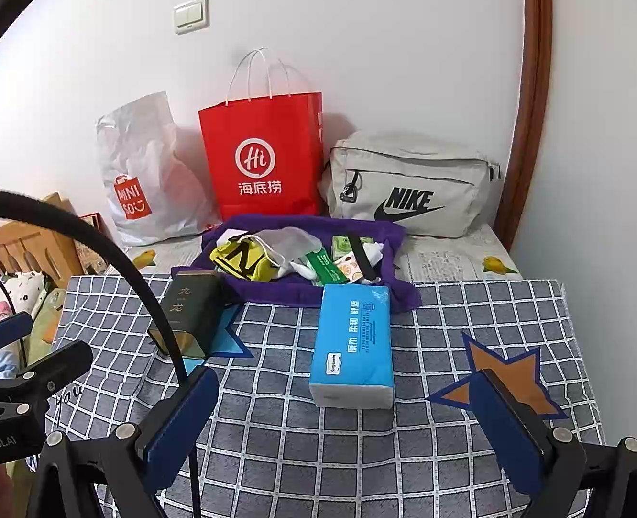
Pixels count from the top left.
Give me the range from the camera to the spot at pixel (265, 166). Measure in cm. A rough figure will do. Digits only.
56

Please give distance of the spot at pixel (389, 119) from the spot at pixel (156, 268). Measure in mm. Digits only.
605

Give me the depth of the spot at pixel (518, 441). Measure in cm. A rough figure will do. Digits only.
6

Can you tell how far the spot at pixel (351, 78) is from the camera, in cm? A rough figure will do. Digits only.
57

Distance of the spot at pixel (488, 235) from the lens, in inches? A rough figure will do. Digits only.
23

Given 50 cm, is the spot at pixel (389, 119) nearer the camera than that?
no

